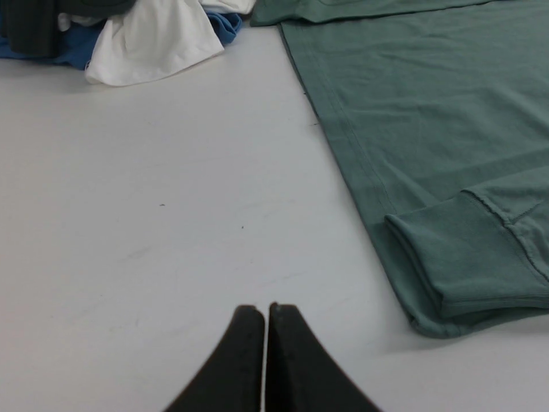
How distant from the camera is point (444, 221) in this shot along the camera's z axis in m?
0.307

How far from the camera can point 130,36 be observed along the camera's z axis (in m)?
0.546

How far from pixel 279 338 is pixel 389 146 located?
306 millimetres

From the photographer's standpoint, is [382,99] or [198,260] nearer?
[198,260]

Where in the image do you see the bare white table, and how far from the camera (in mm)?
(86, 228), 355 mm

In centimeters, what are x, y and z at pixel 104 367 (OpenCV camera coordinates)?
(-8.8, 8.4, 26.5)

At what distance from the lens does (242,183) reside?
14.68 inches

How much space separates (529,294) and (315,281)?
107mm

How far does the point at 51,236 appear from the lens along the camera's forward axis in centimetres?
35.3

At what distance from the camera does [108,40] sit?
0.539m

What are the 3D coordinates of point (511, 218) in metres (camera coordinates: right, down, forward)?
(0.133, 0.007, 0.296)

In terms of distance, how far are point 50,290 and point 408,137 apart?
10.61 inches

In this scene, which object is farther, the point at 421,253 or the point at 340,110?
the point at 340,110

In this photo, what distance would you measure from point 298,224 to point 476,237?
0.104 meters

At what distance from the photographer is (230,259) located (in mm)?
315

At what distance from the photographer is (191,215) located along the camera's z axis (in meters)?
0.352

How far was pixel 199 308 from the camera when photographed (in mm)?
288

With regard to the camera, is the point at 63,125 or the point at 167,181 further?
the point at 63,125
